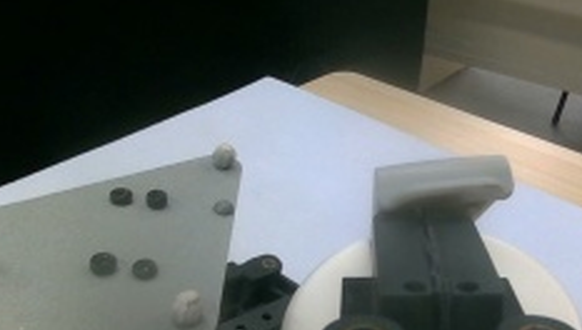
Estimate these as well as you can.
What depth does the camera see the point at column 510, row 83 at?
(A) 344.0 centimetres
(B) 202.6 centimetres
B

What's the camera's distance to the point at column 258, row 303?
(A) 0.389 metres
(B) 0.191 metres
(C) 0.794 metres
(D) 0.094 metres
B

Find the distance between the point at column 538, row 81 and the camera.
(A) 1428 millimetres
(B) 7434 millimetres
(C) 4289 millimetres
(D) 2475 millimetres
A

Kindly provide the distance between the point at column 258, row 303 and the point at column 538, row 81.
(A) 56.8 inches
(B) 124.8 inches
A

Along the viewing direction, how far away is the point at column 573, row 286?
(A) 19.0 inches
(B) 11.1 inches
B

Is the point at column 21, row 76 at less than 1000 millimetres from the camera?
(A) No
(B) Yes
B

